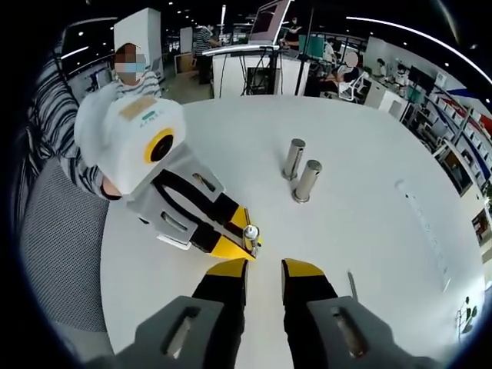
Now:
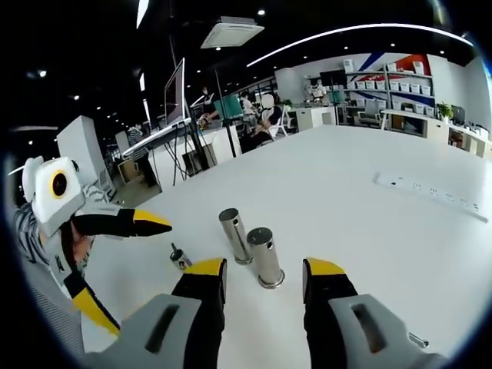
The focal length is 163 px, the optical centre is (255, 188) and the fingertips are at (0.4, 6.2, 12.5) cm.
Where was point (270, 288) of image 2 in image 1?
[297, 202]
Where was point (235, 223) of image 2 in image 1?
[300, 150]
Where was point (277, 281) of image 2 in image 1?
[302, 199]
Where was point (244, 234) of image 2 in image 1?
[301, 159]
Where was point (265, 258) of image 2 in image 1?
[310, 179]
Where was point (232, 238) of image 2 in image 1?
[289, 158]
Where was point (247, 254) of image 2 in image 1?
[292, 172]
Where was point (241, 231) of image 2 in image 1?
[300, 156]
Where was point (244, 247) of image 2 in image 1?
[294, 168]
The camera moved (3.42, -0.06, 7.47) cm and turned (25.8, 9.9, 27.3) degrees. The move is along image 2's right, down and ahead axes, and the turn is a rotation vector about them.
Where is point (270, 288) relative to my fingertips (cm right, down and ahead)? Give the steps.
Match in image 1: (297, 202)
Lens distortion: too large to triangulate
Depth by eye ≈ 13.4 cm
Right of the camera ≈ 1.5 cm
Down from the camera ≈ 9.6 cm
Offset = (right, down, depth) - fingertips = (1.5, 9.6, 13.4) - (0.4, 6.2, 12.5) = (1.1, 3.4, 0.9) cm
Between the fingers? no
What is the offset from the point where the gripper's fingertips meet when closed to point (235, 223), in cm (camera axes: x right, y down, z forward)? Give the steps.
Match in image 1: (300, 150)
Lens distortion: small
With the camera's turn undone = (300, 150) rotated by (-25.8, -9.9, -27.3) degrees = (266, 213)
Shift in x = 266 - 235 = 31 px
Pixels from centre = 266 - 255 = 11 px
Depth = (focal length * move right - pixels from centre * move ahead) / shift = (163 * 3.42 - 11 * 7.47) / 31 = (557.46 - 82.17) / 31 = 475.29 / 31 = 15.3 cm
Right of the camera = (x - centre x) * depth / focal length = (235 - 255) * 15.3 / 163 = -1.9 cm
Down from the camera = (y - centre y) * depth / focal length = (223 - 188) * 15.3 / 163 = 3.3 cm
Offset = (right, down, depth) - fingertips = (-1.9, 3.3, 15.3) - (0.4, 6.2, 12.5) = (-2.3, -2.9, 2.8) cm
Between the fingers? no
